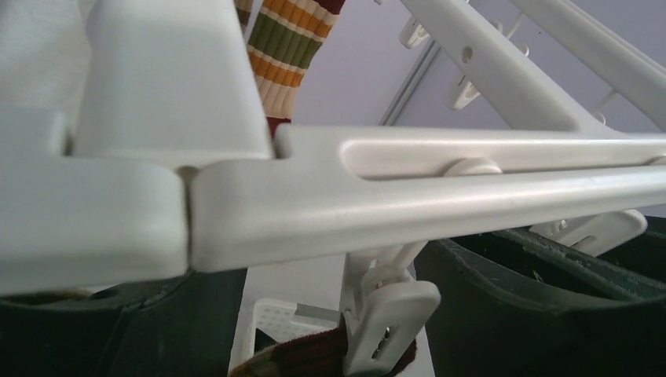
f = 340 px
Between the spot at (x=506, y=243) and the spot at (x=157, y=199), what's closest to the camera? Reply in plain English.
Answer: Closer: the spot at (x=157, y=199)
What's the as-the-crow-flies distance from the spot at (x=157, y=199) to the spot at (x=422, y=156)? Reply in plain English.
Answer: I get 4.8 cm.
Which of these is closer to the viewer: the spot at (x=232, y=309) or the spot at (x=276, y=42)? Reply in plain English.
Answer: The spot at (x=232, y=309) is closer.
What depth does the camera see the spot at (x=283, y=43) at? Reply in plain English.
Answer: Roughly 32.7 cm from the viewpoint.
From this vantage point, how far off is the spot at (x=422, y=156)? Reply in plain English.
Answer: It's about 6.7 cm away.
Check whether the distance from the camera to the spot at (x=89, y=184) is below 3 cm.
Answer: no
